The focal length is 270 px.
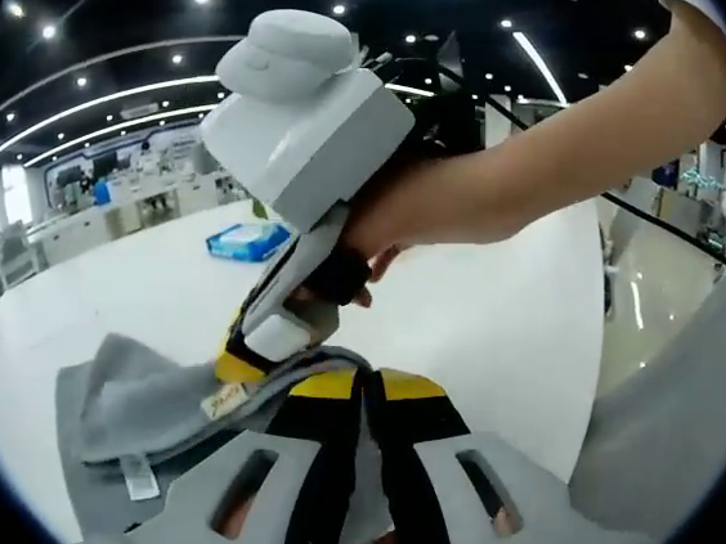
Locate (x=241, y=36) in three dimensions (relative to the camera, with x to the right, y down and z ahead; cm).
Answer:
(-171.1, -324.5, 244.8)

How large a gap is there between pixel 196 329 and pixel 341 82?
34.5 cm

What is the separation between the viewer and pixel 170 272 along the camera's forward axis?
45.9cm

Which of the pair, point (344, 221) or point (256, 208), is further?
point (256, 208)

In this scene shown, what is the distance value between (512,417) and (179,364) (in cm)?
34.1

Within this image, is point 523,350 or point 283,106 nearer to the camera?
point 283,106

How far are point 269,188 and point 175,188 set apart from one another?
2.793 meters

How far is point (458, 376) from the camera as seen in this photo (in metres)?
0.237

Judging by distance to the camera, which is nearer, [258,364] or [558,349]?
[258,364]

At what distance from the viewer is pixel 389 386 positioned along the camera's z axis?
9.8 cm

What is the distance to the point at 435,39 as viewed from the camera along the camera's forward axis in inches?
118.88

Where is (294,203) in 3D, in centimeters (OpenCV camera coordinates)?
(-2.3, -2.3, 8.8)

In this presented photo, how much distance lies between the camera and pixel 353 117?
0.249ft

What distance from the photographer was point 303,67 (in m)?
0.063

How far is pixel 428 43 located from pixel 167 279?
4.798 metres

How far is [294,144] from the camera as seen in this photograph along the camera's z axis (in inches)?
3.05

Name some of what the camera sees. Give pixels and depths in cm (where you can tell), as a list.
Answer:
- white table (480, 315): 31.7 cm
- gray towel (133, 399)

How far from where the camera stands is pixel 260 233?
52.1cm
